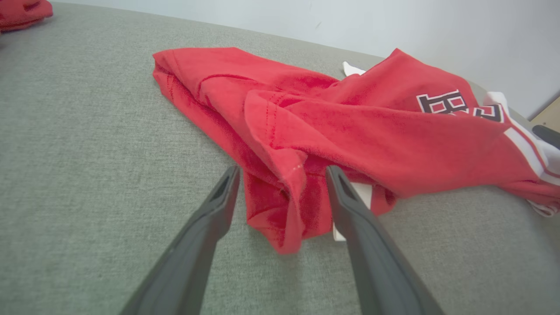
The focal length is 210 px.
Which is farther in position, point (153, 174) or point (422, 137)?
point (422, 137)

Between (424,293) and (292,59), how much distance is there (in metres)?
0.298

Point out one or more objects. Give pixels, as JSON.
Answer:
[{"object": "red hem", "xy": [284, 218]}]

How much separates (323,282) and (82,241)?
0.440ft

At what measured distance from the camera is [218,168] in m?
0.148

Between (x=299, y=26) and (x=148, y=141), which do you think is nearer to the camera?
(x=148, y=141)

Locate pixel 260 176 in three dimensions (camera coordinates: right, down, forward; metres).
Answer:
(-0.014, 0.006, 0.140)

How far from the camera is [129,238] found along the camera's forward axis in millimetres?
111

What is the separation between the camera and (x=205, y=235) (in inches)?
2.81

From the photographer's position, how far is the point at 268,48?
0.973 feet

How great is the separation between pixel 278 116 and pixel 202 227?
0.079 metres

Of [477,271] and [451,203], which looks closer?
[477,271]

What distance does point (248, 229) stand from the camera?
5.15 inches

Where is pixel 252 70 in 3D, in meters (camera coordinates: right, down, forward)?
(-0.026, -0.088, 0.190)

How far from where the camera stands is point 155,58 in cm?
17.8

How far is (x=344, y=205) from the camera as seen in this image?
0.082m

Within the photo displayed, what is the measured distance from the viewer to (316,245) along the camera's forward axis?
13.5 centimetres

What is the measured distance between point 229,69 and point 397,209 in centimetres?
18.0
